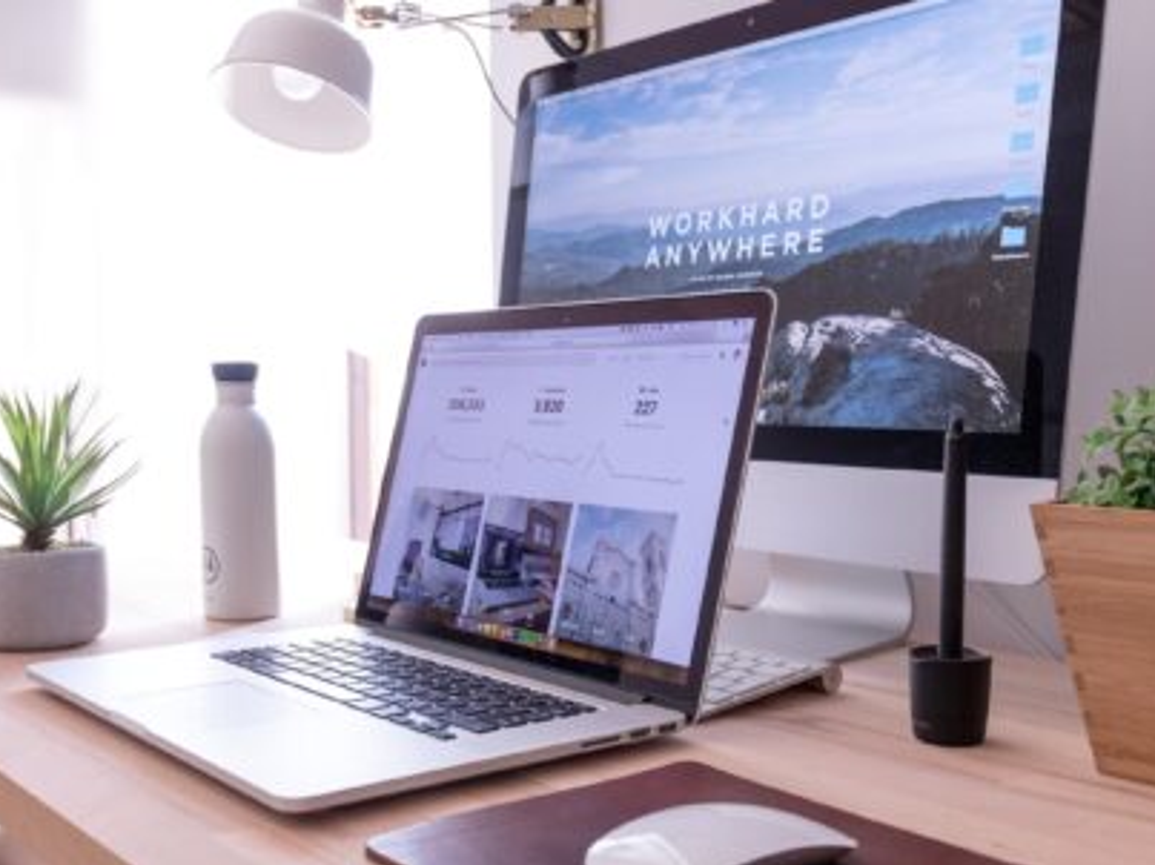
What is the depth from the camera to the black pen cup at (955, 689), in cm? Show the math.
Edges: (937, 645), (938, 746)
True span across the view: about 4.9 cm
Apparent span = sqrt((938 - 937)^2 + (746 - 645)^2) = 101 px
Focal length: about 1240 px
Depth = focal length * true span / apparent span = 1240 * 4.9 / 101 = 60.2 cm
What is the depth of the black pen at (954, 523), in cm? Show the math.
Edges: (957, 418), (951, 658)
True span across the view: about 11.9 cm
Apparent span = sqrt((957 - 951)^2 + (658 - 418)^2) = 240 px
Depth = focal length * true span / apparent span = 1240 * 11.9 / 240 = 61.5 cm
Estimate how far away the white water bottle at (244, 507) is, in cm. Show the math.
Edges: (233, 361), (243, 622)
True span across the view: about 20.1 cm
Apparent span = sqrt((243 - 233)^2 + (622 - 361)^2) = 261 px
Depth = focal length * true span / apparent span = 1240 * 20.1 / 261 = 95.5 cm
